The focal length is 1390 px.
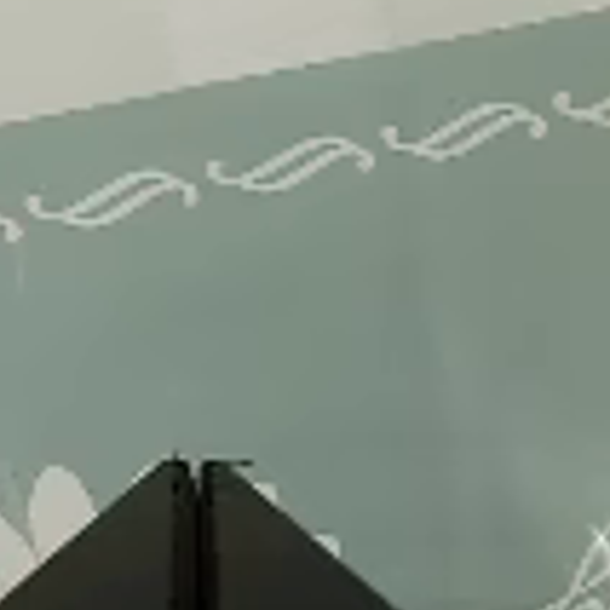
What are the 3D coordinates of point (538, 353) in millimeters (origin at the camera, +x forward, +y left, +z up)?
(298, -49, -10)

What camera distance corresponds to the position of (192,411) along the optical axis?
0.286 metres

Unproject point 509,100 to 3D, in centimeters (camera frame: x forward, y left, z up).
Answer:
(27.9, -4.1, 4.1)

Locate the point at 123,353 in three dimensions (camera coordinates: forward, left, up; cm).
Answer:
(27.9, 3.7, -1.0)

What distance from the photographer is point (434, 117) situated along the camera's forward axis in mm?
277

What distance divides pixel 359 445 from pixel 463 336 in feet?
0.105

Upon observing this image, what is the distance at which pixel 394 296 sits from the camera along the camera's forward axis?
0.287m

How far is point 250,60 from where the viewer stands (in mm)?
265

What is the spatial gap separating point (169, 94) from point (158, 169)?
1.5cm

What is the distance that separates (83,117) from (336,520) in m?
0.104

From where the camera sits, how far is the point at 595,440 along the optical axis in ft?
1.011

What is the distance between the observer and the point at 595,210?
0.290 meters

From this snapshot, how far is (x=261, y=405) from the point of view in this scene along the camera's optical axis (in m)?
0.289

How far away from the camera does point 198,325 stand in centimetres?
28.0

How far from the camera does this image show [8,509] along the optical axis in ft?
0.930

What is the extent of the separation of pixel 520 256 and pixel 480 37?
47mm

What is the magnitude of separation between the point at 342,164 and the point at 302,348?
3.9 cm

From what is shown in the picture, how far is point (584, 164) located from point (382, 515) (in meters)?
0.086
